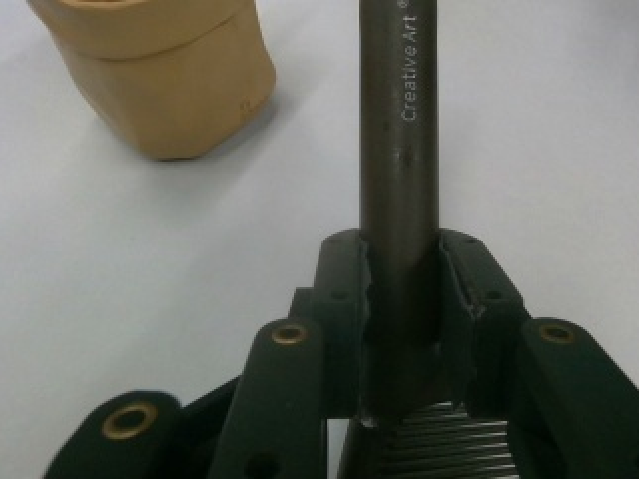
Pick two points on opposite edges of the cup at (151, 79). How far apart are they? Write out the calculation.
True size ≈ 8.2 cm
Opposite edges: (74, 79), (274, 79)
Apparent size = 274 - 74 = 200 px
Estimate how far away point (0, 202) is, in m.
0.177
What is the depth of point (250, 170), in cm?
20.1
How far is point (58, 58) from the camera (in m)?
0.220
